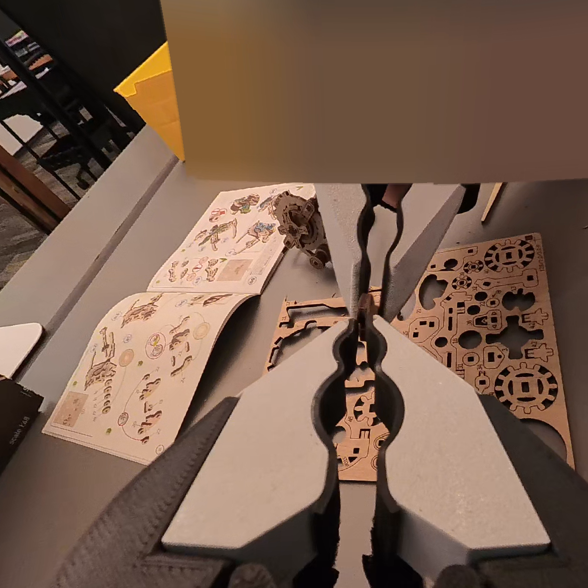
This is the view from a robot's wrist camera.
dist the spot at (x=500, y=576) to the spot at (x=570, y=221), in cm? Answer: approx 26.5 cm
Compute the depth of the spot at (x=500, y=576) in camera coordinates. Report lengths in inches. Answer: Around 2.0 in.
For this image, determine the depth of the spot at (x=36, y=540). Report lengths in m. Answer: 0.272 m from the camera.
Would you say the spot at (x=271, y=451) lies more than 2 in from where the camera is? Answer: Yes.
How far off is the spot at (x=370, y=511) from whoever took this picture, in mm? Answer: 182 mm.
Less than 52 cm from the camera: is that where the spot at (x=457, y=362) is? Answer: Yes.
